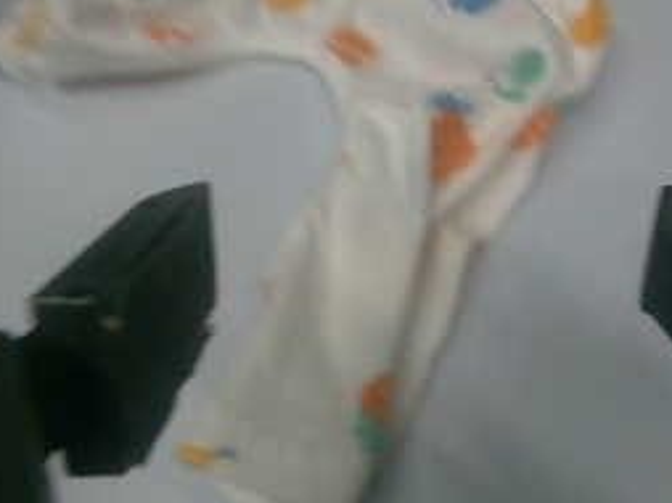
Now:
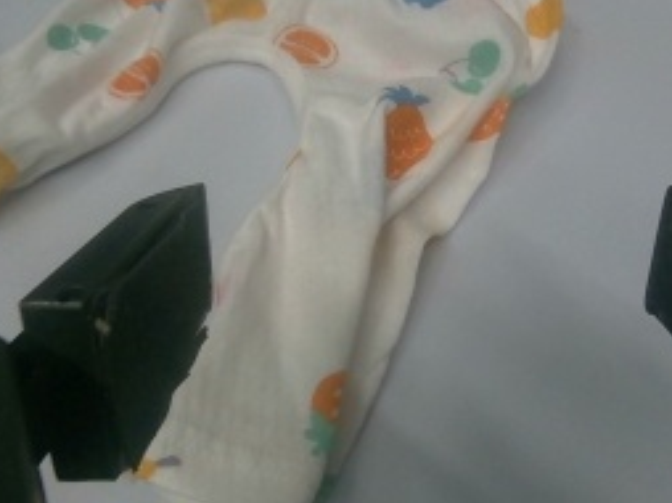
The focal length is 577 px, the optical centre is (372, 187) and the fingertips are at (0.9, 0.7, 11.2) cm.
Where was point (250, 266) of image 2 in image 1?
[298, 265]
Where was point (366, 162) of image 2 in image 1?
[411, 167]
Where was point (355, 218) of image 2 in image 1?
[401, 222]
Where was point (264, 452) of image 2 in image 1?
[315, 448]
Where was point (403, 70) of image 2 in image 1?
[448, 75]
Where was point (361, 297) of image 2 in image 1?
[406, 300]
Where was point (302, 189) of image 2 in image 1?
[348, 192]
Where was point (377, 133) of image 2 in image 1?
[422, 139]
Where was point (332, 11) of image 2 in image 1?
[379, 12]
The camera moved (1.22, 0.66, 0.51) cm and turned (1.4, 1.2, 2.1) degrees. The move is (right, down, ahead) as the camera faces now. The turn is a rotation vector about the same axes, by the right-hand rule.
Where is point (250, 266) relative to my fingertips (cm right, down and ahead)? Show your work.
In image 1: (298, 265)
Lens distortion: small
Without the rotation = (298, 265) rotated by (-1.4, -1.2, -2.1) degrees = (289, 283)
Disparity in x = 289 - 250 = 39 px
Pixels from centre = 289 - 372 = -83 px
Depth = (focal length * move right - pixels from centre * move ahead) / disparity = (577 * 1.22 - (-83) * 0.51) / 39 = (703.94 - (-42.33)) / 39 = 746.27 / 39 = 19.1 cm
Right of the camera = (x - centre x) * depth / focal length = (250 - 372) * 19.1 / 577 = -4.0 cm
Down from the camera = (y - centre y) * depth / focal length = (266 - 187) * 19.1 / 577 = 2.6 cm
From the fingertips = (right, down, depth) - fingertips = (-4.0, 2.6, 19.1) - (0.9, 0.7, 11.2) = (-4.9, 1.9, 7.9) cm
Would the fingertips close on that exact spot? no
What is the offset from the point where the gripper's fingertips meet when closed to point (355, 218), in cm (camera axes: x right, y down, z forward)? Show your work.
In image 1: (401, 222)
Lens distortion: small
Without the rotation = (401, 222) rotated by (-1.4, -1.2, -2.1) degrees = (390, 235)
Disparity in x = 390 - 355 = 35 px
Pixels from centre = 390 - 372 = 18 px
Depth = (focal length * move right - pixels from centre * move ahead) / disparity = (577 * 1.22 - 18 * 0.51) / 35 = (703.94 - 9.18) / 35 = 694.76 / 35 = 19.9 cm
Right of the camera = (x - centre x) * depth / focal length = (355 - 372) * 19.9 / 577 = -0.6 cm
Down from the camera = (y - centre y) * depth / focal length = (218 - 187) * 19.9 / 577 = 1.1 cm
From the fingertips = (right, down, depth) - fingertips = (-0.6, 1.1, 19.9) - (0.9, 0.7, 11.2) = (-1.5, 0.4, 8.7) cm
Would the fingertips close on that exact spot? no
